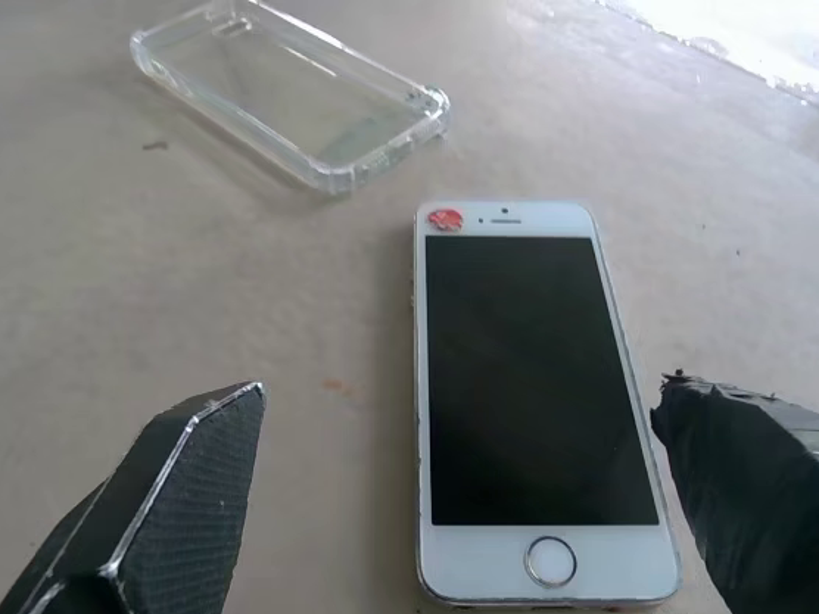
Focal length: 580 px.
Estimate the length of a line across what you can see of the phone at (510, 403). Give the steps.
True span ≈ 5.5 cm
Edges: (417, 404), (639, 402)
Apparent span = √((639 − 417)² + (404 − 402)²) = 222 px
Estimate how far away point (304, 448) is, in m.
0.14
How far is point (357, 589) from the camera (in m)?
0.12
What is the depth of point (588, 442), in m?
0.14
